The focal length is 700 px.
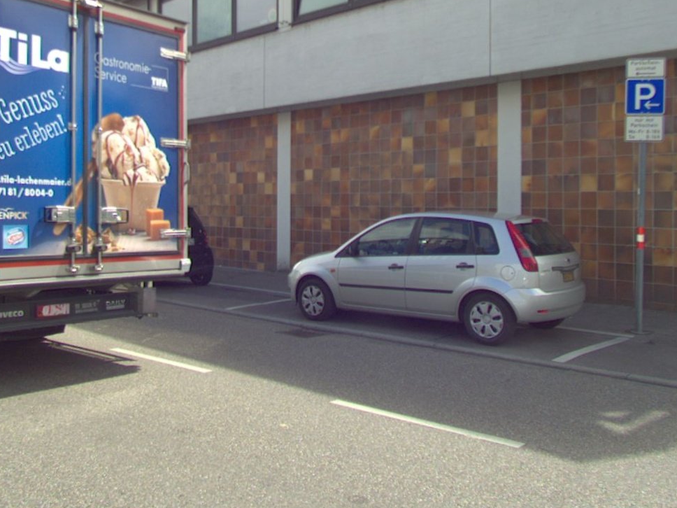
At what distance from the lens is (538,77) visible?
11108 mm

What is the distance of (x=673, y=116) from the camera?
8709mm

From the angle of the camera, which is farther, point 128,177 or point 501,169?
point 501,169

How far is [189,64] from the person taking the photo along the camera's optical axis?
17.9ft

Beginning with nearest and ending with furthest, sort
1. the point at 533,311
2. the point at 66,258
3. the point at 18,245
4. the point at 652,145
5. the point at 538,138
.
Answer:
the point at 18,245 < the point at 66,258 < the point at 533,311 < the point at 652,145 < the point at 538,138

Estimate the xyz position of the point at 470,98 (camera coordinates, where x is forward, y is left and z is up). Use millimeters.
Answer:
(11966, -2191, 2560)

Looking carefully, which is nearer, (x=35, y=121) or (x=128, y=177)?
(x=35, y=121)

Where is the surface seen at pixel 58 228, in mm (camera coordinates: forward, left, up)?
(4445, 1857, 158)

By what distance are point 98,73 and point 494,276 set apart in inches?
191

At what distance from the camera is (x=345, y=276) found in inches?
361

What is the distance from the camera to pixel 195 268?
18.6ft

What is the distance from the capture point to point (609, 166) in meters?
10.6

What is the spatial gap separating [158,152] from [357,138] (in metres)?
8.74

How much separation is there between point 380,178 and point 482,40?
10.7ft

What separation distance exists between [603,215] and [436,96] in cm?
348

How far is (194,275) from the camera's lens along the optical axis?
560cm

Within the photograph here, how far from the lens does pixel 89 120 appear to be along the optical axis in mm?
4653

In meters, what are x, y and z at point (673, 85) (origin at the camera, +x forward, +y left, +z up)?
(8.65, -3.91, 1.96)

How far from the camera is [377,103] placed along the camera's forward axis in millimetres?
13224

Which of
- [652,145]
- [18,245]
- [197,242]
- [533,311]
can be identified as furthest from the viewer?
[652,145]

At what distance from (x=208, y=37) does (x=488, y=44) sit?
647 centimetres

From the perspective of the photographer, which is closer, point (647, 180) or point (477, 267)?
point (477, 267)

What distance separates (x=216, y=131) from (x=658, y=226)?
276 inches
